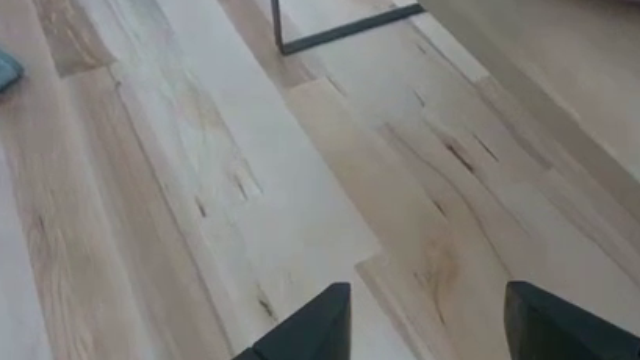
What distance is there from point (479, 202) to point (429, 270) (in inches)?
2.33

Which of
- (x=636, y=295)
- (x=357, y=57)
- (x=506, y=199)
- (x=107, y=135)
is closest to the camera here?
(x=636, y=295)

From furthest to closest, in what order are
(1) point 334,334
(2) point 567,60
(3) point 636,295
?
(3) point 636,295 → (2) point 567,60 → (1) point 334,334

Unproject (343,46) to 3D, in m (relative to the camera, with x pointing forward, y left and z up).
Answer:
(0.407, -0.019, 0.104)

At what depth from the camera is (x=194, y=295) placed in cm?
28.0

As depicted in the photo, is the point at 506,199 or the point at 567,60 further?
the point at 506,199

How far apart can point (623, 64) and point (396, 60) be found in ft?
0.79

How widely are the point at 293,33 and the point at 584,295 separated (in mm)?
288

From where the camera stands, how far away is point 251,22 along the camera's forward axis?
427 millimetres

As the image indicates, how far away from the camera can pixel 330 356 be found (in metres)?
0.08

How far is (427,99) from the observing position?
36.7cm

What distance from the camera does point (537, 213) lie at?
30.3 cm

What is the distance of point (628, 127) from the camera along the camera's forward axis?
0.15 m

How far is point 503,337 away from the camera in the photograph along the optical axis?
0.26 m

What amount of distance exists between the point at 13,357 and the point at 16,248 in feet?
0.22

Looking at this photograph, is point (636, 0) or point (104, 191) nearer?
point (636, 0)

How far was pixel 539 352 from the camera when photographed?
82mm

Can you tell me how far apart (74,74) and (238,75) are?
0.385 feet

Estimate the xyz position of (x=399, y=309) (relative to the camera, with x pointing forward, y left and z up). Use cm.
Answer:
(26.8, -4.3, -7.0)

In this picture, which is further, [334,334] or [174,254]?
[174,254]

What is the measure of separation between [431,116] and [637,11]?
0.18m

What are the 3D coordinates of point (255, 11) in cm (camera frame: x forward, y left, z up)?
(43.6, 5.1, 13.7)

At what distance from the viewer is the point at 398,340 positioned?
0.845 ft
